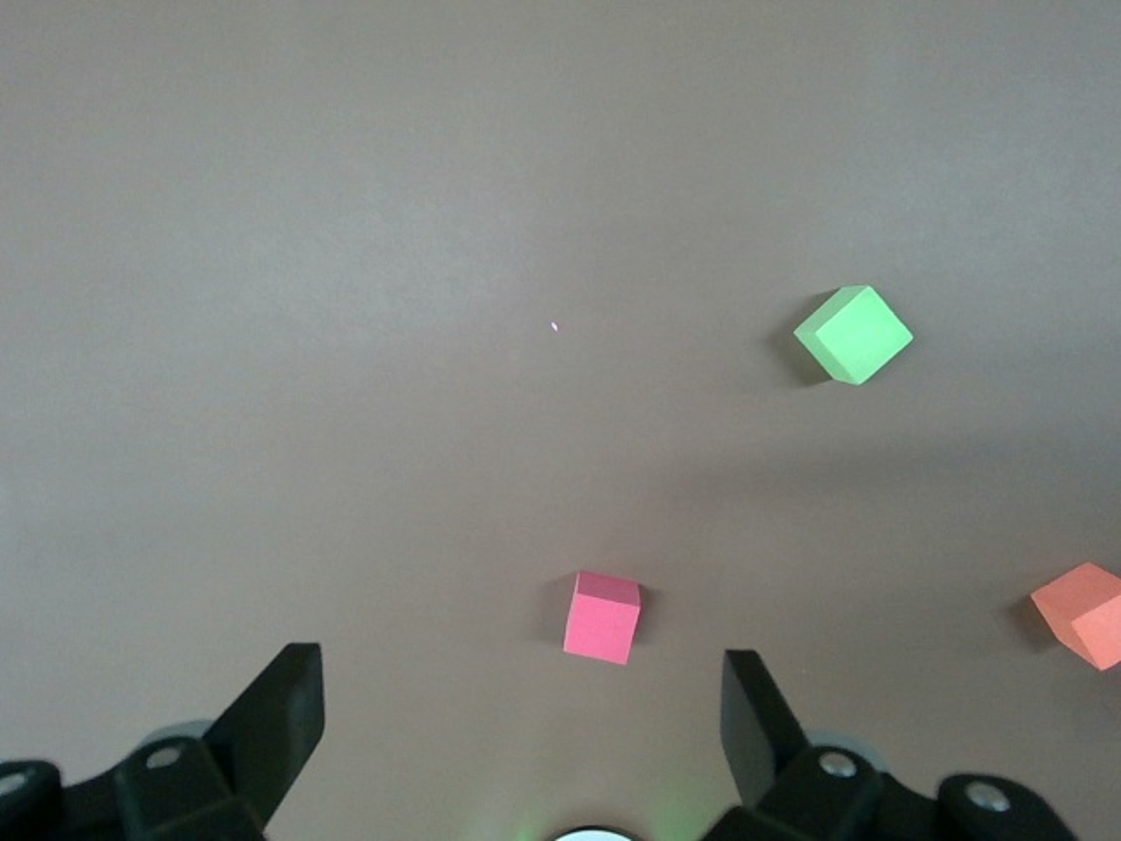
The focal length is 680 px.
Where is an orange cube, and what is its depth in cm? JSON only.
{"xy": [1081, 612], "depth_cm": 60.9}
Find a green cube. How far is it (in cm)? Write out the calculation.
Location: (855, 335)
Edges: (820, 364), (886, 304)
Span in pixels = sqrt((886 - 820)^2 + (364 - 304)^2) = 89 px
Real span ≈ 7.3 cm
Distance from the camera = focal length * real span / span in pixels = 680 * 7.3 / 89 = 55.8 cm
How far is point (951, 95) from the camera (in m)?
0.589
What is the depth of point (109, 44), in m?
0.610
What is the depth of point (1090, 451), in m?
0.638
